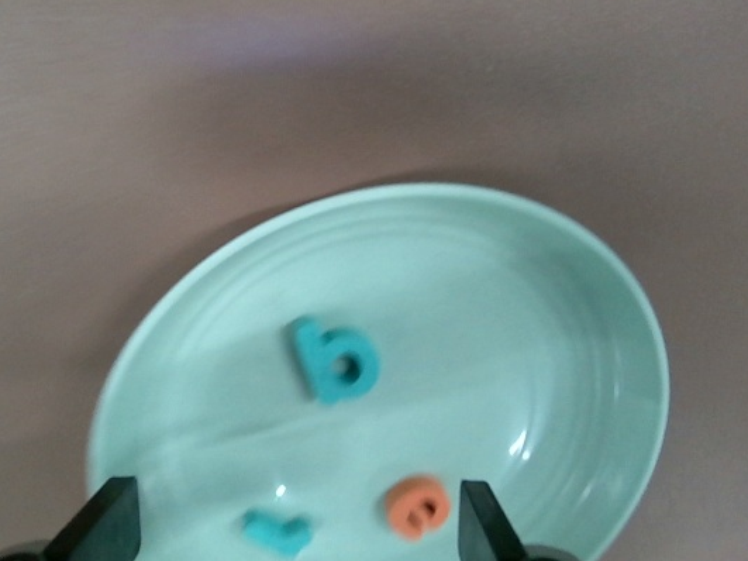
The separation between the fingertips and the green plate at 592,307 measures 0.113 m.
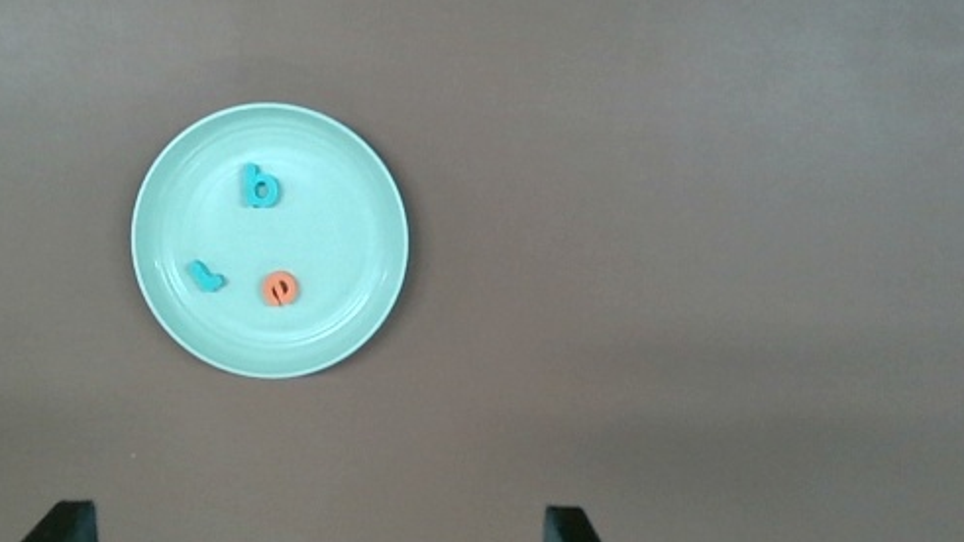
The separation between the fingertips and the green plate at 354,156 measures 0.398 m.
